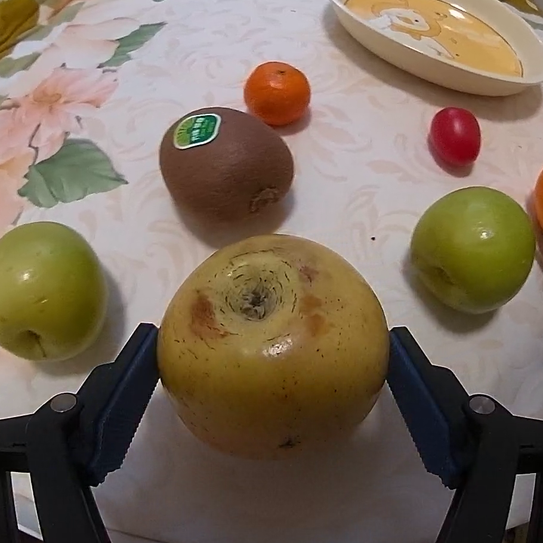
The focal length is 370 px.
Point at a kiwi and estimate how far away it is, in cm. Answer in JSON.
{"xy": [225, 166], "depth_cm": 13.6}
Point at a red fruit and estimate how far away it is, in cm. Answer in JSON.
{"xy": [454, 132], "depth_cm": 17.5}
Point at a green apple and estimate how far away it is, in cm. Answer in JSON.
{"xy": [43, 287], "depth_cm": 10.5}
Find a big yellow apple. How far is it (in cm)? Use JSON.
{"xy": [275, 342], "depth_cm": 8.1}
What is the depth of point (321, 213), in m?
0.171
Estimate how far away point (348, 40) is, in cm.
24.8
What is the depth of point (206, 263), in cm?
10.4
